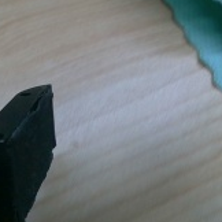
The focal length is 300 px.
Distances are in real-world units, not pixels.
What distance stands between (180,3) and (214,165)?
0.294 feet

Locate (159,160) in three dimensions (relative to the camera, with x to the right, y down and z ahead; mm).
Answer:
(20, 21, 124)

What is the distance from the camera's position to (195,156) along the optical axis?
4.98 inches

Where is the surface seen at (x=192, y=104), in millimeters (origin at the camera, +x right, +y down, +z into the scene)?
(38, -3, 137)

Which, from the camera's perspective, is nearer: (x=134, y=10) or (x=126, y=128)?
(x=126, y=128)

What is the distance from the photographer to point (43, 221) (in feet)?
0.361

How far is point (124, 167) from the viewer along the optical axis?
0.121 m

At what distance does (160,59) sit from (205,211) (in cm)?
7.2

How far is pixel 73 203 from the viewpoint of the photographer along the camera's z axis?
0.373 feet

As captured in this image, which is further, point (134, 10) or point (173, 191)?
point (134, 10)

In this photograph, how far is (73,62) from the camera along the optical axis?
14.0cm

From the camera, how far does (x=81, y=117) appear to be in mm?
129

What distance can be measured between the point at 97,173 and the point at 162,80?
54mm

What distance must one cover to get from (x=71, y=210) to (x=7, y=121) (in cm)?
5.2

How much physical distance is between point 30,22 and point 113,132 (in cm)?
7.0

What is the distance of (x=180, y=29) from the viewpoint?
15.6 cm

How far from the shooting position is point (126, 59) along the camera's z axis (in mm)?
144

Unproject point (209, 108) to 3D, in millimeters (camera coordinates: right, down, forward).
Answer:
(46, -1, 137)

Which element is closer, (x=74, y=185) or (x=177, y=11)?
(x=74, y=185)

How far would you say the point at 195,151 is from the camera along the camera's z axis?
0.128m

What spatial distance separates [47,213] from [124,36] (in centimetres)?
9.0
